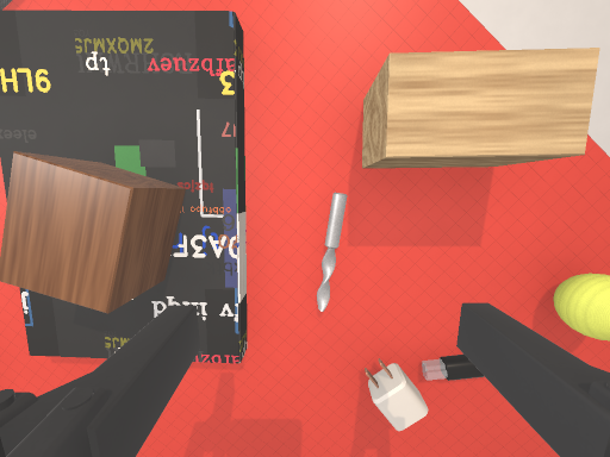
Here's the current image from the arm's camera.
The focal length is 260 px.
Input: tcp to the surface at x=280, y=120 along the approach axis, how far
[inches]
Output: 4.2
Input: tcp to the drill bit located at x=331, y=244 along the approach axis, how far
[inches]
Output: 3.6
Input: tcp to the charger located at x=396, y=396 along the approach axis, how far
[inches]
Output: 2.7
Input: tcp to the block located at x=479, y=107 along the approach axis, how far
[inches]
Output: 1.6
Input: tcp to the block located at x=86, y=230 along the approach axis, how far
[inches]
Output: 1.4
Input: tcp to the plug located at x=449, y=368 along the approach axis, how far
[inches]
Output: 3.2
